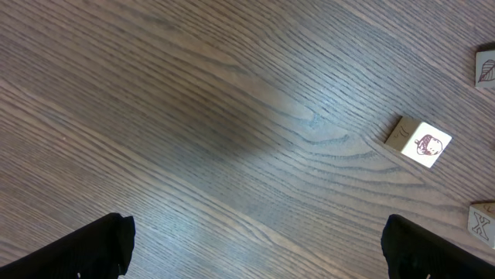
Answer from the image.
**Question:** How much more must the gripper move forward for its fingers to be level with the face drawing at (x=430, y=146)?
**Answer:** 11.2 cm.

**Question:** how far is the cream picture cube at (x=483, y=55) away from the gripper tips
**Answer:** 25.3 cm.

**Question:** Please report the left/right offset of the face drawing at (x=430, y=146) from the gripper.
**Answer:** Right: 15.1 cm.

